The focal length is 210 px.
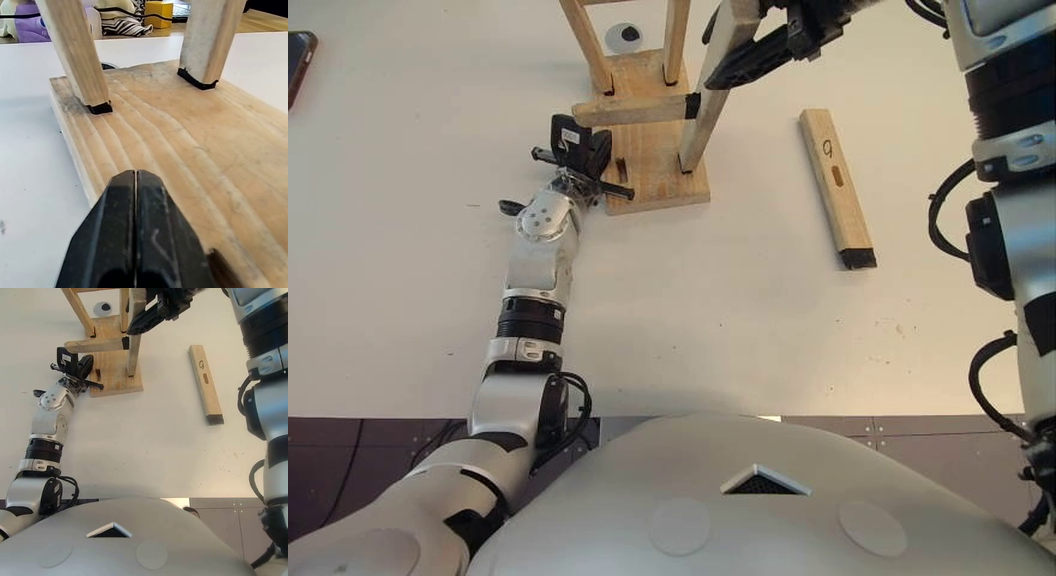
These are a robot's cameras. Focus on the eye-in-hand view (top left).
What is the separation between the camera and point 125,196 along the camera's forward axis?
0.069 m

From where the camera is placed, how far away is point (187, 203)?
0.102 m

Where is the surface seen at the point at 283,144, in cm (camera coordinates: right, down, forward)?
(9.1, 0.1, 14.5)

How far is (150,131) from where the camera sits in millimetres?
143

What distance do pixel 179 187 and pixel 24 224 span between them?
0.089 metres

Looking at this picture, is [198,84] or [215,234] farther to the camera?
[198,84]

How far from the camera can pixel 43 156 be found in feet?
0.497

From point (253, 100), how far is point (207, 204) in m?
0.121

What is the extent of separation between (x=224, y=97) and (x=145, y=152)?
0.102 metres

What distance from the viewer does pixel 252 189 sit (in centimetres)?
11.1

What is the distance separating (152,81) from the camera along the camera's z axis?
200 millimetres

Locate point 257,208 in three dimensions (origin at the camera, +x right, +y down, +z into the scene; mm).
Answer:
(53, 31, 102)

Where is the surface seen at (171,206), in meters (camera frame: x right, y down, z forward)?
(0.009, 0.020, 0.068)

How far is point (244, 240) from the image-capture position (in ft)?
0.292

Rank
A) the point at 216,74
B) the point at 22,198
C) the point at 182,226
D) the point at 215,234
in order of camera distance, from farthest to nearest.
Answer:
the point at 216,74 > the point at 22,198 > the point at 215,234 > the point at 182,226

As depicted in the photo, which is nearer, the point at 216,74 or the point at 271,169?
the point at 271,169

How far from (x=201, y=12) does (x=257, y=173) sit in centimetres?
13.0

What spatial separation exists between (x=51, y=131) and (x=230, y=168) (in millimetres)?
139

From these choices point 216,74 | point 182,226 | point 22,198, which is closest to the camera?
point 182,226

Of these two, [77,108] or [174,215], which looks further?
[77,108]

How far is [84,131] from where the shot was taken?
0.140 metres

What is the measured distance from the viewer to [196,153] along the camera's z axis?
0.427 feet

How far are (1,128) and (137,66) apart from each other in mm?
140
